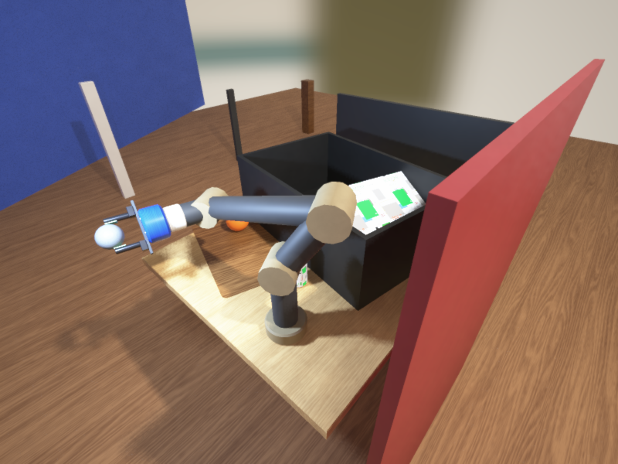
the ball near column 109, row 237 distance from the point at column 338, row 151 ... 83 centimetres
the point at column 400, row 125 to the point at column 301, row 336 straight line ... 92 centimetres
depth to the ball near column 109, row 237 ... 68 centimetres
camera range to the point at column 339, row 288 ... 82 centimetres
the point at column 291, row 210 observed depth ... 57 centimetres
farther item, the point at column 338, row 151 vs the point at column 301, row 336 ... the point at column 338, row 151
